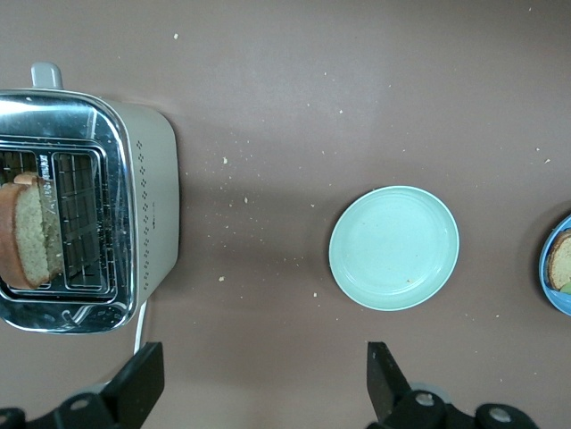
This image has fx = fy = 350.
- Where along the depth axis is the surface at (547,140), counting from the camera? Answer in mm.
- Around 514mm.
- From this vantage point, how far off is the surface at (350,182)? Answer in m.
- Around 0.520m.
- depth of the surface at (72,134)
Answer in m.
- Around 0.315m.
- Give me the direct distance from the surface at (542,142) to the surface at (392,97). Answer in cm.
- Around 24.0cm.
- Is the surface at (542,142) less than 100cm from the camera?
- Yes.
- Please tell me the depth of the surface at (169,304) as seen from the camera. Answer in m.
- Around 0.558m.
